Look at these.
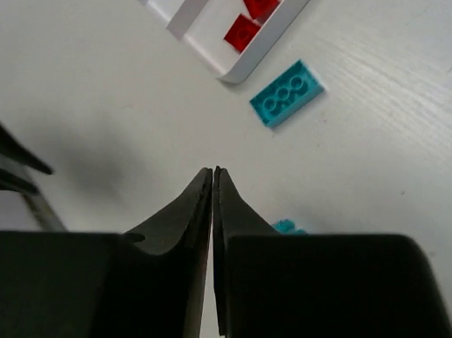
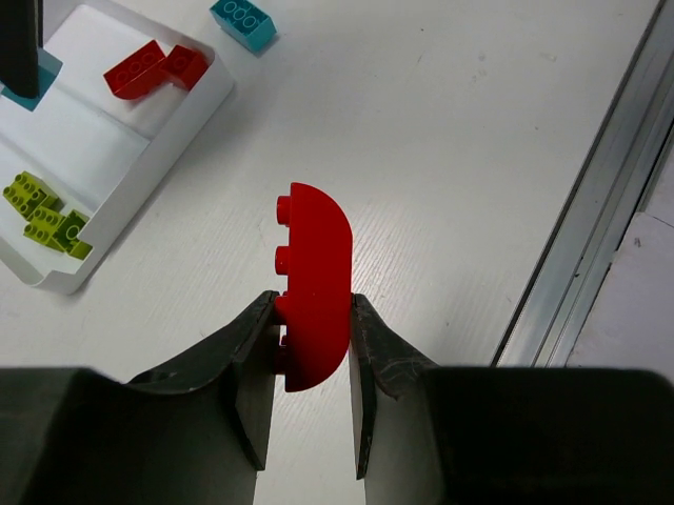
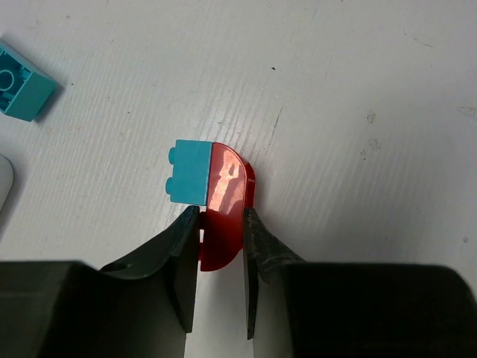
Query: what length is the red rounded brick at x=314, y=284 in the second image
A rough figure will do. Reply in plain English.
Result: It's 62 mm long.
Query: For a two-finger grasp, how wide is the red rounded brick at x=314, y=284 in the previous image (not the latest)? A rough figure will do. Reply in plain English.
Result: Best guess: 19 mm.
